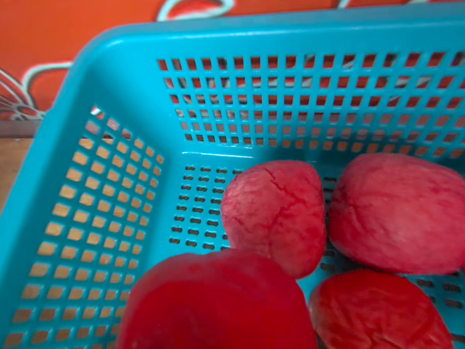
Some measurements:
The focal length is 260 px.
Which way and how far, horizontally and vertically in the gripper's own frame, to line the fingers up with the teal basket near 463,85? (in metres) right: 0.138 / up: 0.066
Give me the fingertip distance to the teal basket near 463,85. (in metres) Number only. 0.179
